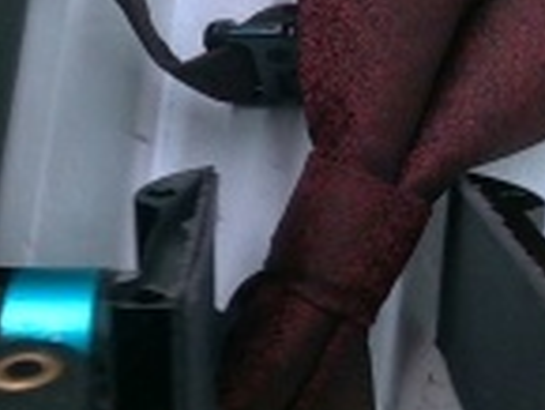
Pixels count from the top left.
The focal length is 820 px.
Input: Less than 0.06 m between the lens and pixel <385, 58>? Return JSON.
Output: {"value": false}
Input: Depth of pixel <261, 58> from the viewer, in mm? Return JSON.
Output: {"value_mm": 115}
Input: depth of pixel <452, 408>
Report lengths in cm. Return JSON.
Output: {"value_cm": 11.1}
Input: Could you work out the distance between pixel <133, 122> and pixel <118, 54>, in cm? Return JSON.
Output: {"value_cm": 1.1}
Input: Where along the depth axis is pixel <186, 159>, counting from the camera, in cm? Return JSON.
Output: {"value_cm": 12.2}
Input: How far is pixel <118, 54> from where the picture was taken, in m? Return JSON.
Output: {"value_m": 0.126}
